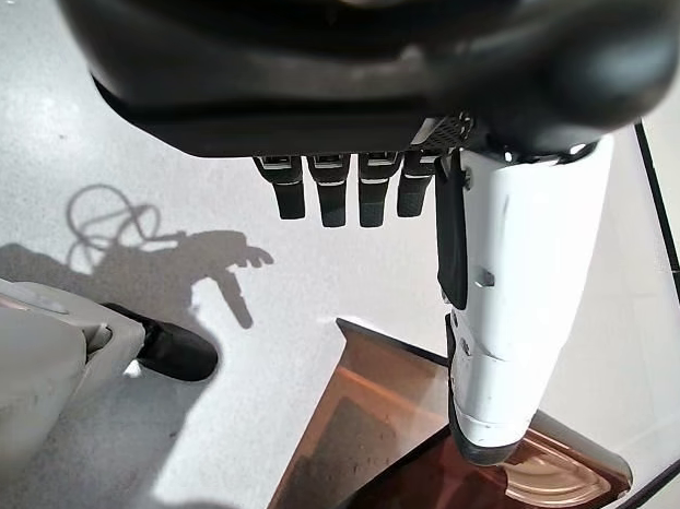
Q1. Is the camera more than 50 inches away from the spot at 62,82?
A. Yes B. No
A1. B. No

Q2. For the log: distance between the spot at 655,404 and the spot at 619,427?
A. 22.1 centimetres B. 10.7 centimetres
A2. A. 22.1 centimetres

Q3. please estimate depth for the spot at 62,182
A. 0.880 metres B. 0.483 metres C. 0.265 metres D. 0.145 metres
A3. B. 0.483 metres

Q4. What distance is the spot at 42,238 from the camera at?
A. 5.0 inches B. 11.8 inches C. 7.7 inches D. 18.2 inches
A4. D. 18.2 inches

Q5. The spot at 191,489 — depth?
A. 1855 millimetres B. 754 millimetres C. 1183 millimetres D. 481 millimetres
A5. D. 481 millimetres

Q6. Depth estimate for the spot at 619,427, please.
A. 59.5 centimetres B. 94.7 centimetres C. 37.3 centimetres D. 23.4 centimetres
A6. B. 94.7 centimetres

